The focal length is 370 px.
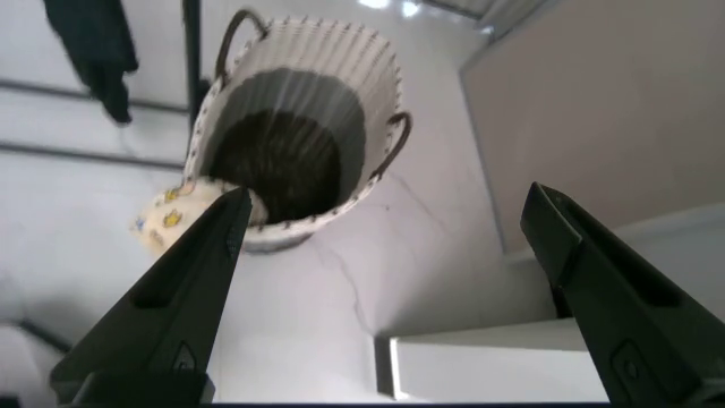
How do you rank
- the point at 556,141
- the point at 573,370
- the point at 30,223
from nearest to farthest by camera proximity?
the point at 573,370 → the point at 30,223 → the point at 556,141

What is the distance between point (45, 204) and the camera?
79.7 cm

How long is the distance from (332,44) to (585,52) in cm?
84.1

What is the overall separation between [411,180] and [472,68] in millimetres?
601

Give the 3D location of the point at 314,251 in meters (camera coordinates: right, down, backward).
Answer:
(-0.129, 0.131, -1.030)

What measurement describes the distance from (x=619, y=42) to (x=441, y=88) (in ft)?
1.944

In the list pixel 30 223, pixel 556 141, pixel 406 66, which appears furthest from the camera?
pixel 406 66

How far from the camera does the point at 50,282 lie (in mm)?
765

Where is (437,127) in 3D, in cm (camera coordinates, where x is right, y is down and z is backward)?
(29.1, -28.8, -137.8)

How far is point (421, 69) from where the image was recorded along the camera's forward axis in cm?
144.0

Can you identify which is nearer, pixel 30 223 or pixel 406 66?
pixel 30 223

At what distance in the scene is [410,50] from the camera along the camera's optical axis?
4.744ft

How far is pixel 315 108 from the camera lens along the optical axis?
929 millimetres

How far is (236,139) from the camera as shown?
36.35 inches

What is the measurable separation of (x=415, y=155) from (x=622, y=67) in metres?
0.649

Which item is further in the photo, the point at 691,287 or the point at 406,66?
the point at 406,66

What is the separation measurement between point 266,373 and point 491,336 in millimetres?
552

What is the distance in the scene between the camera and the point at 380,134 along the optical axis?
2.358 feet

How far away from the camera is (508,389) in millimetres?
641

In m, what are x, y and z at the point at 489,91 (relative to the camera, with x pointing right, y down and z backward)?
(0.499, -0.435, -1.409)

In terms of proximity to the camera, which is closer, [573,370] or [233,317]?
[573,370]

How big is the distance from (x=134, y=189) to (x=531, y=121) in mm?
1221

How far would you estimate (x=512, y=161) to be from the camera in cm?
131.5
